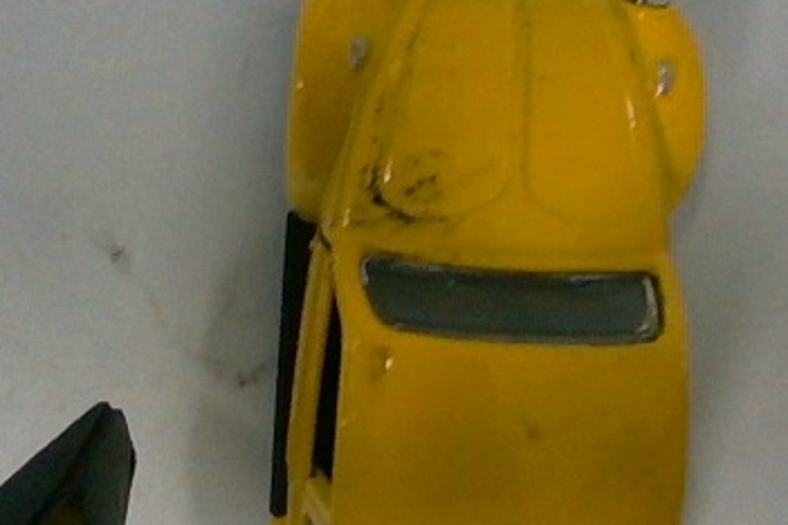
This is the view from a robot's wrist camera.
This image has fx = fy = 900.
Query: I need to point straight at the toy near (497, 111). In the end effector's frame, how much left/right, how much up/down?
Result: 0.4 centimetres to the right / 3.3 centimetres up.
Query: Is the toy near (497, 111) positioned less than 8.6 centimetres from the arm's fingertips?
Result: Yes.
